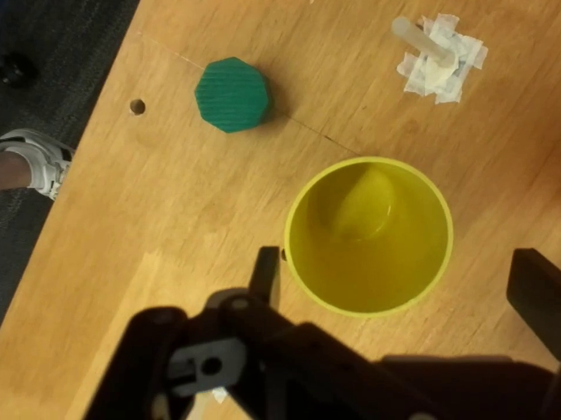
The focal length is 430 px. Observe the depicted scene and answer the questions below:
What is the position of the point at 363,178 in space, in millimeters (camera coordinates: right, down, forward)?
(53, -20, 269)

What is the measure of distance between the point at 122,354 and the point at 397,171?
15.9cm

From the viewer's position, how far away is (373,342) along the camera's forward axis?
0.297 meters

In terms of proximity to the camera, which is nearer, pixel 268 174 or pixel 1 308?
pixel 268 174

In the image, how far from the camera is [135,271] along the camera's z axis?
299 millimetres

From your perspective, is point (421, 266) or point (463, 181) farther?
point (463, 181)

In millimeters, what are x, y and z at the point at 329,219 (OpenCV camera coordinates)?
(32, 6, 277)

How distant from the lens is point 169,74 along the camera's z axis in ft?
0.877

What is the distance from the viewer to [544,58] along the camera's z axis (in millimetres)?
247

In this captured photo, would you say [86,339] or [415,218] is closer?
[415,218]

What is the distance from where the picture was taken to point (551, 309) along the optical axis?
12.6cm

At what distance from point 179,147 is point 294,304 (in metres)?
0.130

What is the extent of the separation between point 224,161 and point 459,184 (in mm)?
151

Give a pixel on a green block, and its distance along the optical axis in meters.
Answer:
(232, 94), 0.228 meters

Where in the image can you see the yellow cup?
(369, 236)

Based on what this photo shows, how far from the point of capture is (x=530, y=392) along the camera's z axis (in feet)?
0.269

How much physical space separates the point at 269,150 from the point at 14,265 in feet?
3.481

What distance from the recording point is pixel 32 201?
1063 millimetres

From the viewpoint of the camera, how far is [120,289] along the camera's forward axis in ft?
0.994
